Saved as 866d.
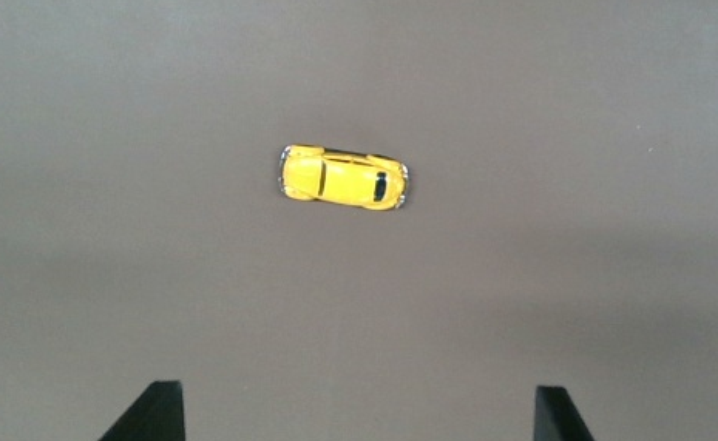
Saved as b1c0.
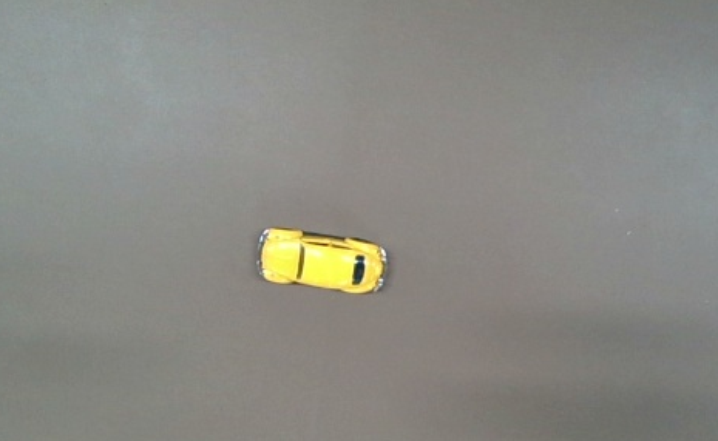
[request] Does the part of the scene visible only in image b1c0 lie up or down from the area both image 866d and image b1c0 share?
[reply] Up.
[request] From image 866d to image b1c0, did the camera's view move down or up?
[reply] Up.
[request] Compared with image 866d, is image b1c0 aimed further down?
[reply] No.
